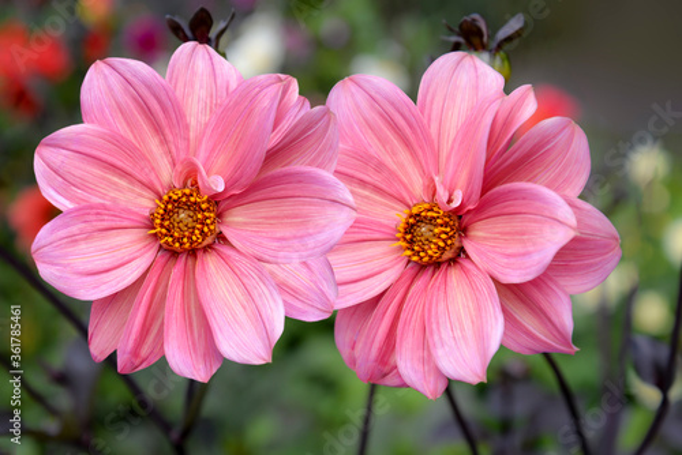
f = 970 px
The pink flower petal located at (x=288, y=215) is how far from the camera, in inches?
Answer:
10.3 inches
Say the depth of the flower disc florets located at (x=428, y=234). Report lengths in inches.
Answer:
11.0 inches
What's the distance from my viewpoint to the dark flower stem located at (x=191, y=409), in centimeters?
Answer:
31.9 centimeters
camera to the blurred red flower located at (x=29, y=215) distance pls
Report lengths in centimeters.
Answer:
60.1 centimeters
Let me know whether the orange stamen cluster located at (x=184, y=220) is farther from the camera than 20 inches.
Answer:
no
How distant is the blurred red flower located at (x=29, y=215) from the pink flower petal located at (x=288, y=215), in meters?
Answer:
0.384 meters
